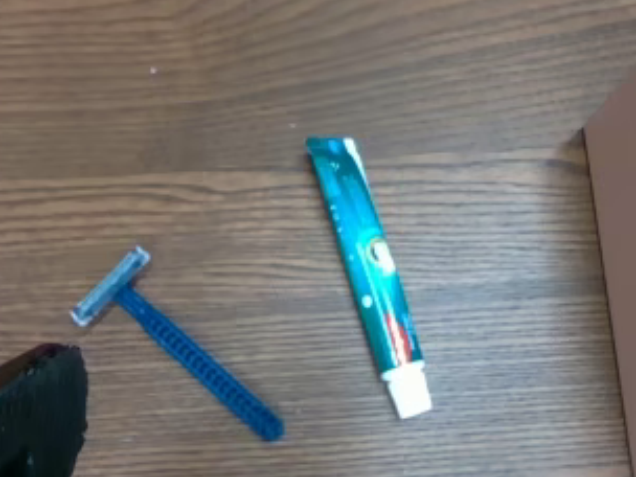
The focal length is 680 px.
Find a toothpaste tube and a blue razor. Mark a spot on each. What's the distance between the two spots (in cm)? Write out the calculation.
Toothpaste tube: pixel (373, 279), depth: about 32.8 cm
Blue razor: pixel (114, 289), depth: about 32.9 cm
Offset in the image plane: about 12.6 cm
Depth offset = 32.9 - 32.8 = 0.1 cm
Straight-line distance = sqrt(offset in the image plane^2 + depth offset^2) = sqrt(12.6^2 + 0.1^2) = 12.6 cm
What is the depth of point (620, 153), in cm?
33.2
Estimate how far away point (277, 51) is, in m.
0.393
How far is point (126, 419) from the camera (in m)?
0.316
